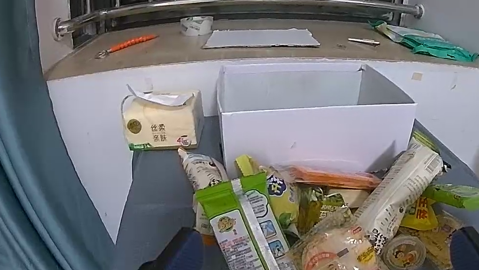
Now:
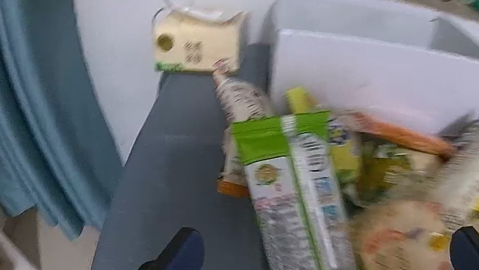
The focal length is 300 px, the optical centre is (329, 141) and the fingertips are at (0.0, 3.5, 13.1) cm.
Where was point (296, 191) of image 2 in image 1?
[248, 233]
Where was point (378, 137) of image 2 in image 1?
[311, 184]
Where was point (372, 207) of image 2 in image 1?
[307, 238]
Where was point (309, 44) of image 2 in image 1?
[247, 120]
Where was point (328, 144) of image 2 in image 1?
[269, 196]
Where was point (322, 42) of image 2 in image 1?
[255, 117]
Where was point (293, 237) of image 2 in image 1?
[251, 266]
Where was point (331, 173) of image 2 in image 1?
[273, 217]
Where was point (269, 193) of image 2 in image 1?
[229, 237]
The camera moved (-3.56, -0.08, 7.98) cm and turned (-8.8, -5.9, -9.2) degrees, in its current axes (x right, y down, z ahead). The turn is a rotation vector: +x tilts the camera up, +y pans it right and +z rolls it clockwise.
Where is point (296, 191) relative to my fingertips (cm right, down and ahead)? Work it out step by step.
Match in image 1: (248, 233)
Lens distortion: too large to triangulate
Estimated depth ≈ 20.8 cm
Right of the camera = (x − centre x) × depth / focal length = (296 − 329) × 20.8 / 300 = -2.3 cm
Down from the camera = (y − centre y) × depth / focal length = (191 − 141) × 20.8 / 300 = 3.5 cm
From the fingertips = (right, down, depth) − fingertips = (-2.3, 3.5, 20.8) − (0.0, 3.5, 13.1) = (-2.3, 0.0, 7.7) cm
Between the fingers? no
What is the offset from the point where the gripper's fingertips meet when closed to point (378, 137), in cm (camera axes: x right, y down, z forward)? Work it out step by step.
Match in image 1: (311, 184)
Lens distortion: small
Corrected for the turn = (311, 184) rotated by (8.8, 5.9, 9.2) degrees = (339, 137)
Shift in x = 339 − 378 = -39 px
Pixels from centre = 339 − 329 = 10 px
Depth = (focal length × move right − pixels from centre × move ahead) / shift = (300 × (-3.56) − 10 × 7.98) / (-39) = (-1068 − 79.8) / (-39) = -1147.8 / (-39) = 29.4 cm
Right of the camera = (x − centre x) × depth / focal length = (378 − 329) × 29.4 / 300 = 4.8 cm
Down from the camera = (y − centre y) × depth / focal length = (137 − 141) × 29.4 / 300 = -0.4 cm
From the fingertips = (right, down, depth) − fingertips = (4.8, -0.4, 29.4) − (0.0, 3.5, 13.1) = (4.8, -3.9, 16.3) cm
Between the fingers? no
